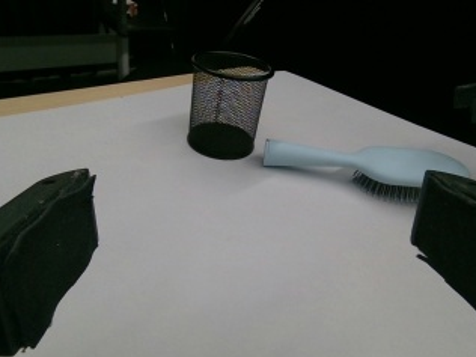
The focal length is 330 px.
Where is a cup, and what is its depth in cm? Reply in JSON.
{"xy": [225, 122], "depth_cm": 35.2}
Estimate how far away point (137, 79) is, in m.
1.116
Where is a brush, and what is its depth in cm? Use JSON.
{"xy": [392, 167], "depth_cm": 34.2}
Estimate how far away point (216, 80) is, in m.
0.326
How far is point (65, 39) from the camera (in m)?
1.556
